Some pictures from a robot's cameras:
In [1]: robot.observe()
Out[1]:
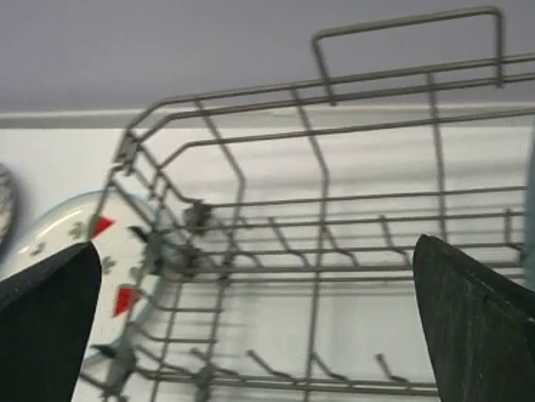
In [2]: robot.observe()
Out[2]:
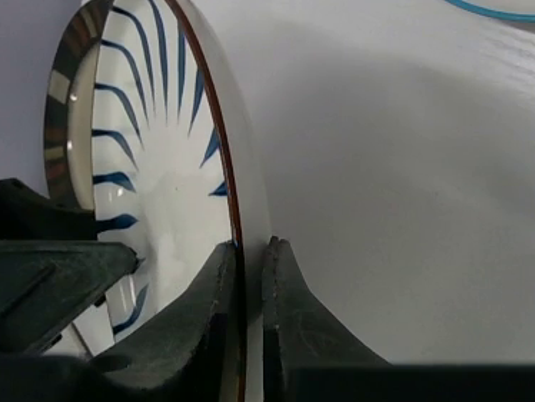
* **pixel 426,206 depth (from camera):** 25 cm
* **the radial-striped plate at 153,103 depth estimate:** 22 cm
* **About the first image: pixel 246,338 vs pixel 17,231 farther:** Pixel 17,231
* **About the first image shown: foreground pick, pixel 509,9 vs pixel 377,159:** Pixel 509,9
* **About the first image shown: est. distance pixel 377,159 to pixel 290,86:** 16 cm
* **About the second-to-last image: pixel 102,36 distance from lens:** 64 cm
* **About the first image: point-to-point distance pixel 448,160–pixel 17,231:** 50 cm
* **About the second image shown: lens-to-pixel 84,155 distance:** 52 cm
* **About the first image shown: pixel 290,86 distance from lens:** 45 cm
